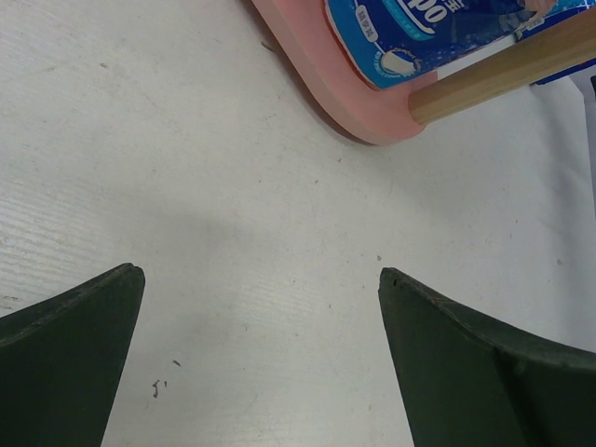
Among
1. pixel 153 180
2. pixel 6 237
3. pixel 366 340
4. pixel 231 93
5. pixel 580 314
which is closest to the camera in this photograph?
pixel 6 237

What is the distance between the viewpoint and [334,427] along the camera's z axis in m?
0.275

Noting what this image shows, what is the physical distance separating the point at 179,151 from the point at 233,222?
5.3cm

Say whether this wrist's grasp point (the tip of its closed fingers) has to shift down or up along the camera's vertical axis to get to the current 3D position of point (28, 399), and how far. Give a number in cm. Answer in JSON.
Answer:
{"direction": "down", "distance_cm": 1.7}

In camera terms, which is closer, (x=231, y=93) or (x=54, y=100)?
(x=54, y=100)

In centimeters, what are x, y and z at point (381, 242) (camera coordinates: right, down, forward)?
(6.9, 1.6, 34.1)

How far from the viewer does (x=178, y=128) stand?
0.235 m

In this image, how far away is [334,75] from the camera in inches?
11.49

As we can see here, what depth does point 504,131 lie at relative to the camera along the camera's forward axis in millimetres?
544

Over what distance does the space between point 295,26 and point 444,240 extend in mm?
246

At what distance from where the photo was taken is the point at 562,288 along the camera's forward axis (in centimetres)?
58.2

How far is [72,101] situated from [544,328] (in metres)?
0.567

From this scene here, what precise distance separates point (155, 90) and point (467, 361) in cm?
21.5

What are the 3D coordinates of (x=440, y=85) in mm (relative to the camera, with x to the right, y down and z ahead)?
(113, -110, 329)

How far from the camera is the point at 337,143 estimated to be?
0.325m

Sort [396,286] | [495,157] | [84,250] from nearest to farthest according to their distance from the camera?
[396,286], [84,250], [495,157]

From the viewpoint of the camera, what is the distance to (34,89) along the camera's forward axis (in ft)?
0.617

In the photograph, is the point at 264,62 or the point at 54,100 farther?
the point at 264,62

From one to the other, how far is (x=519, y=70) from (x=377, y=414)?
26.7 cm

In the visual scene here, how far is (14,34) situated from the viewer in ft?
0.610

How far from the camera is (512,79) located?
0.963 ft

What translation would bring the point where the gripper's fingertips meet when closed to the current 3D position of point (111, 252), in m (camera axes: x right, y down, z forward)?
(-0.081, -0.004, 0.051)

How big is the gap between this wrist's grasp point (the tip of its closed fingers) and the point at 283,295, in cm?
12.0

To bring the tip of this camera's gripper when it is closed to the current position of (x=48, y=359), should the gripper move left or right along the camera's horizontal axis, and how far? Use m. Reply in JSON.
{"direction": "left", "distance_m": 0.041}

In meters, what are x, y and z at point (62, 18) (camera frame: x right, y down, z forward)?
(-0.123, -0.107, 0.202)

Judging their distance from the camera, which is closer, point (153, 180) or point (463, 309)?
point (463, 309)

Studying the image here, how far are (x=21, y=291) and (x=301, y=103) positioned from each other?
220 millimetres
